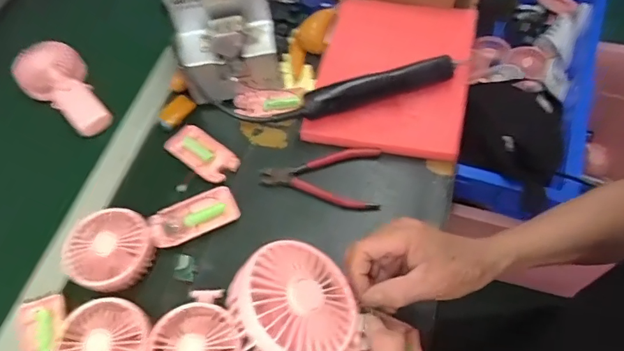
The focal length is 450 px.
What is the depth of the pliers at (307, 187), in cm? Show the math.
Edge pixels: (260, 182), (381, 151)
True span parallel to the image plane ≈ 15.1 cm
Span in pixels = √((381 - 260)² + (182 - 151)²) = 125 px
Distance = focal length · true span / span in pixels = 450 · 15.1 / 125 = 54.4 cm
